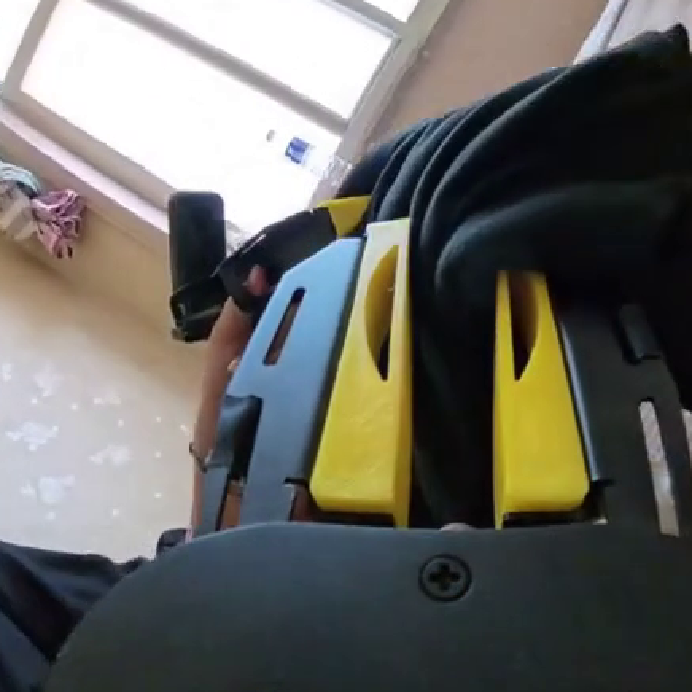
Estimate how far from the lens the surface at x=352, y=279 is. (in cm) 10 cm
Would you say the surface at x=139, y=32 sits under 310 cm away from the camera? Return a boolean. true
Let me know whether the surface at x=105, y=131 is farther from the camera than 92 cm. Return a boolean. true
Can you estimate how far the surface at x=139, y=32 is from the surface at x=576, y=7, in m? 1.58 m
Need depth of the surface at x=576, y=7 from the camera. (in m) 0.95 m
